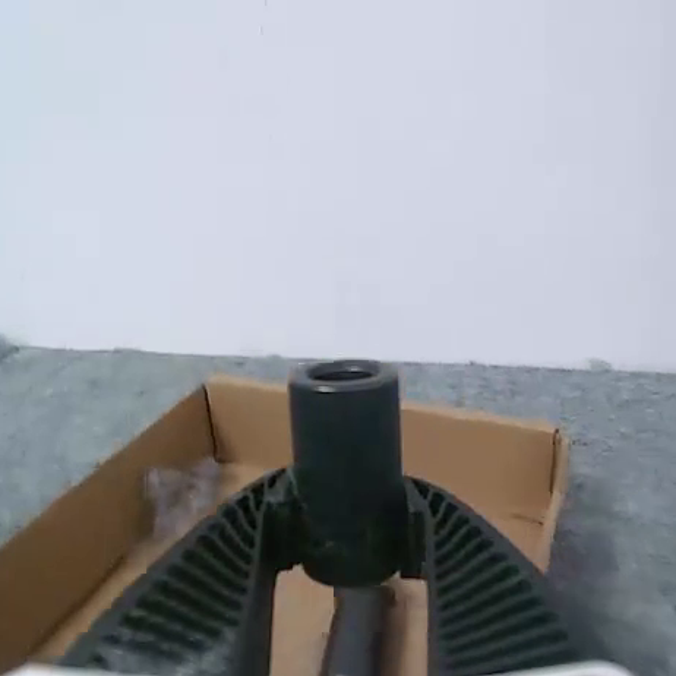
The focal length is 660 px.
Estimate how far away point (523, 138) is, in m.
0.320
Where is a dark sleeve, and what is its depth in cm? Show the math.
Location: (344, 436)
Edge pixels: (292, 477), (403, 469)
Span in pixels = √((403 − 292)² + (477 − 469)²) = 111 px
Real span ≈ 1.9 cm
Depth = focal length × real span / span in pixels = 660 × 1.9 / 111 = 11.3 cm
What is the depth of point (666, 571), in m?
0.228
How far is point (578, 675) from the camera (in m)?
0.073
